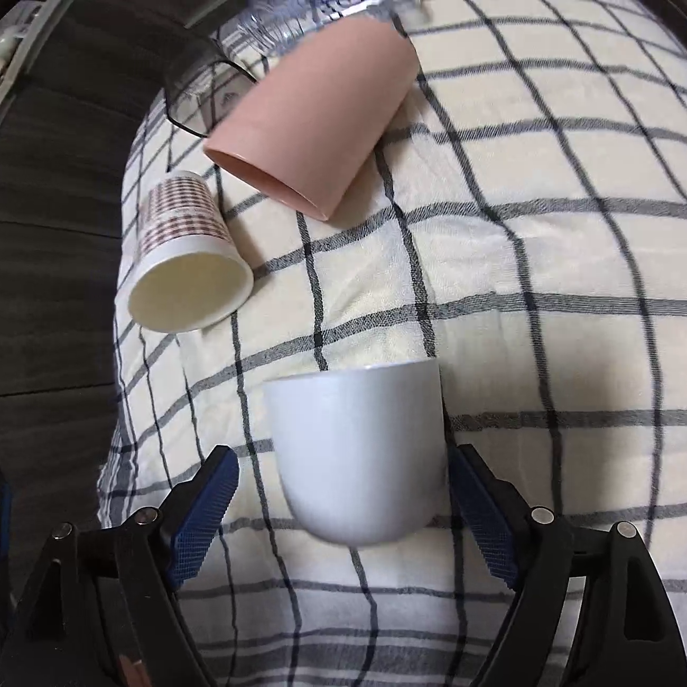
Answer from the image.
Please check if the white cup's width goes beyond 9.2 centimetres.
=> No
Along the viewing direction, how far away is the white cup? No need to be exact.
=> ~10 centimetres
